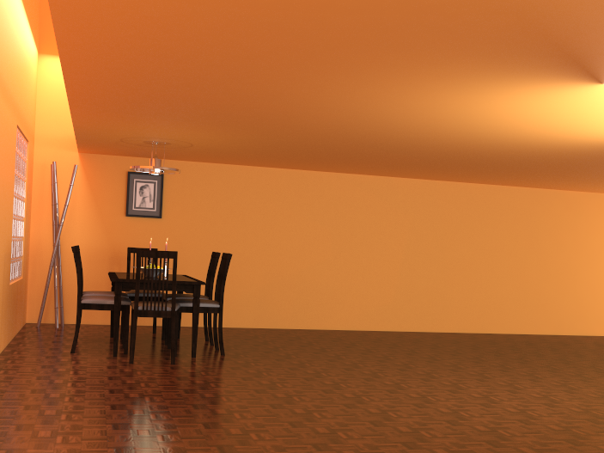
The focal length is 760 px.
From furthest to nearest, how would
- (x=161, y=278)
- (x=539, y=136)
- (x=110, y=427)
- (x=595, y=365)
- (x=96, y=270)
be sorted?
(x=96, y=270)
(x=595, y=365)
(x=161, y=278)
(x=539, y=136)
(x=110, y=427)

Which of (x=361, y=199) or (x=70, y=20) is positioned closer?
(x=70, y=20)

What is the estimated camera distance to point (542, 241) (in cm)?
898

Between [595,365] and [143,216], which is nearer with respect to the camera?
[595,365]

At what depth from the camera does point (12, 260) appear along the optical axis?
6202 millimetres

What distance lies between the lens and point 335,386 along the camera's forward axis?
4795 millimetres

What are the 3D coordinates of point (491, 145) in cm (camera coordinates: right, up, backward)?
(143, 61, -582)

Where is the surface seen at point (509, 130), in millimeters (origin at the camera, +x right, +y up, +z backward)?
(1377, 636, -5095)

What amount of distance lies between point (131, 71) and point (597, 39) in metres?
2.21

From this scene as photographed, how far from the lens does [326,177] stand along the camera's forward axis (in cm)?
830

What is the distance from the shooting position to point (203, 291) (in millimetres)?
7927

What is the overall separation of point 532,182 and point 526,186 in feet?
1.38

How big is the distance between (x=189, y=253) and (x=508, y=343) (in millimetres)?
3423

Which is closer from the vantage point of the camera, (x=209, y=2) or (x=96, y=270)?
(x=209, y=2)

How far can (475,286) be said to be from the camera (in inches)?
344

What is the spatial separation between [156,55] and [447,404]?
251cm

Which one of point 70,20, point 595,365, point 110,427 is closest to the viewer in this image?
point 70,20

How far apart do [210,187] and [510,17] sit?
549 cm

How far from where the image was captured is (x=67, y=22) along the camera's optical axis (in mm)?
3080

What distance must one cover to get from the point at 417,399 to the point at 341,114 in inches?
71.3

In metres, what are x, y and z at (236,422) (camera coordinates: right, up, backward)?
(-0.32, -0.95, -3.66)

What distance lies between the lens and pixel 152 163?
6488 millimetres

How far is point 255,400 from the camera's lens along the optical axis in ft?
13.8
